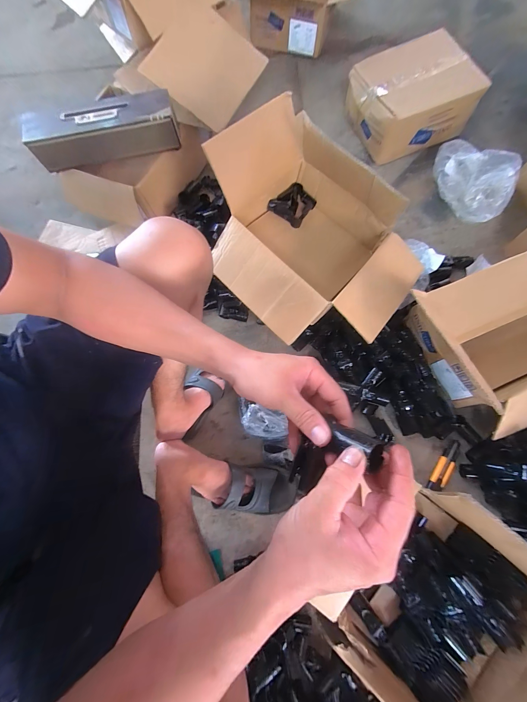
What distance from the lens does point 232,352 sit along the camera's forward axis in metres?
0.296

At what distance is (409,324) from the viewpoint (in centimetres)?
70.2

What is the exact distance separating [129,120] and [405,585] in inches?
50.57

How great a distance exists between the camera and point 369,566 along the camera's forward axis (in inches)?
7.37

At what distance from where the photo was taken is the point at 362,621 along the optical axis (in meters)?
0.539

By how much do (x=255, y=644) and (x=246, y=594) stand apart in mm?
30

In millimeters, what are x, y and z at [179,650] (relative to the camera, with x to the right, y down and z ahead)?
(-69, 246, 210)

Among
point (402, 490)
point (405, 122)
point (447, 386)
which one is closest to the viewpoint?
point (402, 490)

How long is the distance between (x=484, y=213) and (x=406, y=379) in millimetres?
578

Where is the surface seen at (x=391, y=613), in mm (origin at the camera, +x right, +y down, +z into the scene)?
(265, 547, 536)

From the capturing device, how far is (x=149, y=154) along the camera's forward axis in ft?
2.467

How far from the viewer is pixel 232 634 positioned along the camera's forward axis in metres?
0.199

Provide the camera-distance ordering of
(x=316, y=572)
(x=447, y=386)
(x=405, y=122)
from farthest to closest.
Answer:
(x=405, y=122) > (x=447, y=386) > (x=316, y=572)

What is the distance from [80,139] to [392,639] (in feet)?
4.565

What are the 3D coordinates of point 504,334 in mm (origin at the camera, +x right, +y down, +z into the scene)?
(668, -46, 721)

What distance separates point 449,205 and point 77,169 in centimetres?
113.8

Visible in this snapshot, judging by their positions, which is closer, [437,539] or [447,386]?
[437,539]

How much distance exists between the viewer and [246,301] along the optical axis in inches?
25.15

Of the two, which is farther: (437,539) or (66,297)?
(437,539)

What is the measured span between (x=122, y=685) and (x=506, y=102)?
5.987 feet

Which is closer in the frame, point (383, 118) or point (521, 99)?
point (383, 118)

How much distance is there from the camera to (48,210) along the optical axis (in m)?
0.926

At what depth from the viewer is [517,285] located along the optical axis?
2.138 ft
